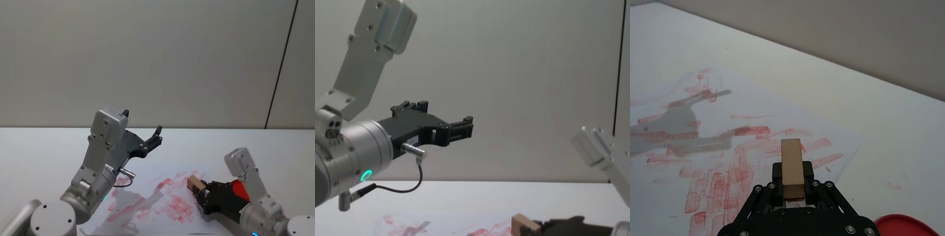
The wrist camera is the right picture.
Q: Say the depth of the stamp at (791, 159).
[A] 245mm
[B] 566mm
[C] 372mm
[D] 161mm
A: D
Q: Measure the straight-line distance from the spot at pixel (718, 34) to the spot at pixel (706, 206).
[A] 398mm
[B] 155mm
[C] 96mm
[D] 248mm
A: A
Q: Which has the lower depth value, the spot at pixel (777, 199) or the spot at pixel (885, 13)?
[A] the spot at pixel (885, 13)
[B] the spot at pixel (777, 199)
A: B
